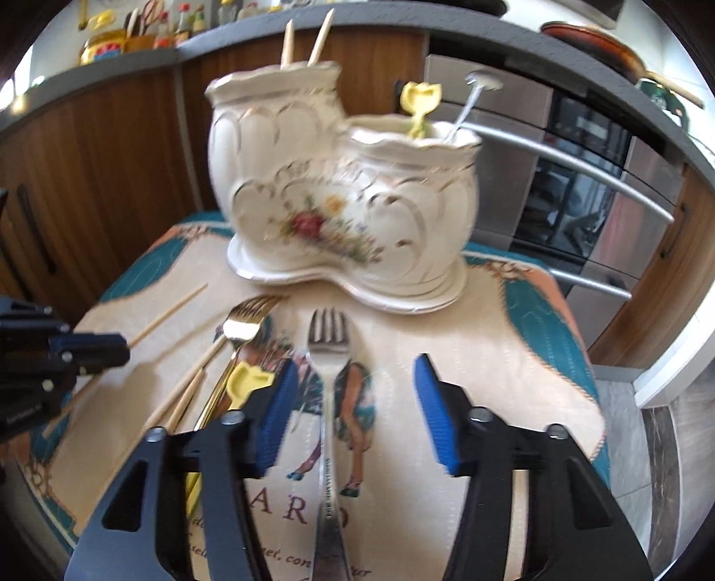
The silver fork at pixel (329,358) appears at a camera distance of 14.5 centimetres.
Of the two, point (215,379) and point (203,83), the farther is point (203,83).
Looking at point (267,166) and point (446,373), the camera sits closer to point (267,166).
